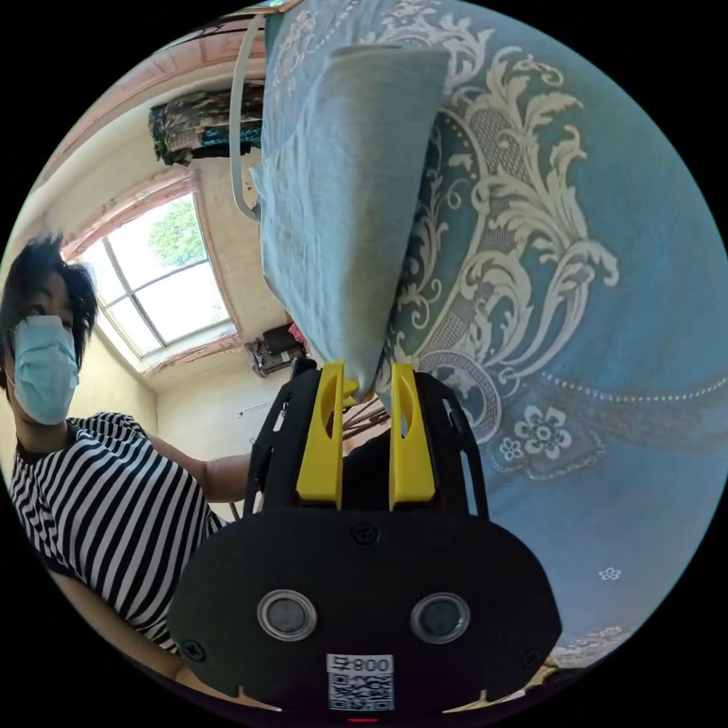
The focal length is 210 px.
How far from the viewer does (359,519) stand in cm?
4.8

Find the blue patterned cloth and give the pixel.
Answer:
[606, 303]
